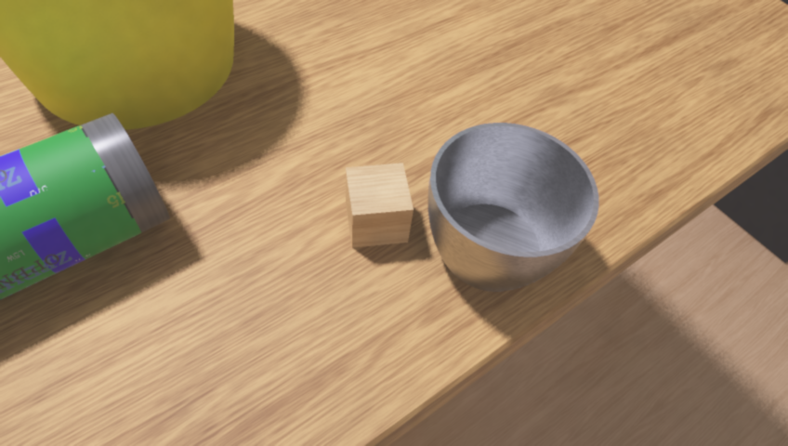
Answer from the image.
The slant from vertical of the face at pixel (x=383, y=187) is 90 deg.
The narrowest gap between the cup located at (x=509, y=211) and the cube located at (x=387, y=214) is 0.7cm.
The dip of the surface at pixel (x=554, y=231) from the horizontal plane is 72 deg.
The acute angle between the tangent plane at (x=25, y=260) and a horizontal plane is 78 deg.
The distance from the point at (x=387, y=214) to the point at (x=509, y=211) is 7.8cm.
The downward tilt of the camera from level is 55 deg.
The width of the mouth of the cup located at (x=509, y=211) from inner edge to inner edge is 7.4cm.
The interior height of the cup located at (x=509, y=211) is 5.2cm.
